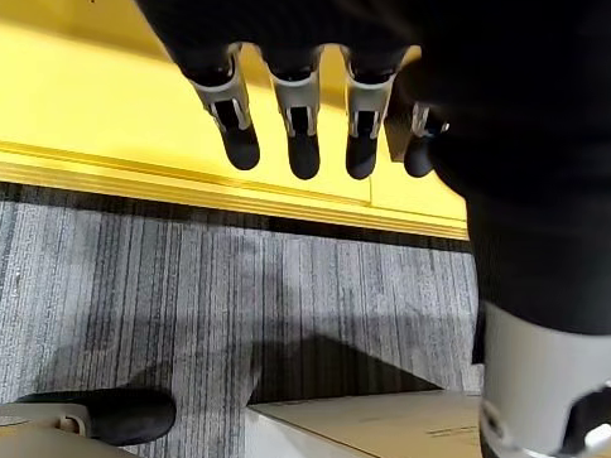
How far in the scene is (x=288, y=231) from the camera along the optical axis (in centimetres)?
66.0

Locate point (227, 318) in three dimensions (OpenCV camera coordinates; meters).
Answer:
(-0.117, 0.137, 0.580)

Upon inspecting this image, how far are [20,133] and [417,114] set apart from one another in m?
0.410

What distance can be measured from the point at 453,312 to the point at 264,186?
1.514 feet

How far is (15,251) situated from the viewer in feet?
1.793

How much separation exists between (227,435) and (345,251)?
1.134ft

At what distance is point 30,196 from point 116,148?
0.805 ft

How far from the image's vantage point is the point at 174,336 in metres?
0.555

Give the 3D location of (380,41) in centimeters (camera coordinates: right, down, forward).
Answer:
(1.5, -3.8, 7.8)

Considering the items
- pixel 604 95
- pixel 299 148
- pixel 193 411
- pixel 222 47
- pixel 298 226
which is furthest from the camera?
pixel 298 226

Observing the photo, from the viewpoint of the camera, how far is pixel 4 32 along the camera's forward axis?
423 millimetres

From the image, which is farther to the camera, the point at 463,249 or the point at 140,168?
the point at 463,249

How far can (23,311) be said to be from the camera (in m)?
0.525

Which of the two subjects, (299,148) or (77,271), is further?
(77,271)

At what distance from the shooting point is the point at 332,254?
0.668 meters

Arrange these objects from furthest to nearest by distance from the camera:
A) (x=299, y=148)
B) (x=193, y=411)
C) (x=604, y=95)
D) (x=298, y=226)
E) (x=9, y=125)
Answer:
(x=298, y=226), (x=193, y=411), (x=9, y=125), (x=299, y=148), (x=604, y=95)

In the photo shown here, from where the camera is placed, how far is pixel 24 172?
16.16 inches

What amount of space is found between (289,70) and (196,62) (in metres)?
0.032

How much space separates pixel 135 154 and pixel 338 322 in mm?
384

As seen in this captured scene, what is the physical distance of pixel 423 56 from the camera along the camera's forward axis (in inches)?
2.35

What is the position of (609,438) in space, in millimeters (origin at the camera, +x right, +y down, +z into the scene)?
(57, 39, 61)

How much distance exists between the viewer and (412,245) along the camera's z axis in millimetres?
722
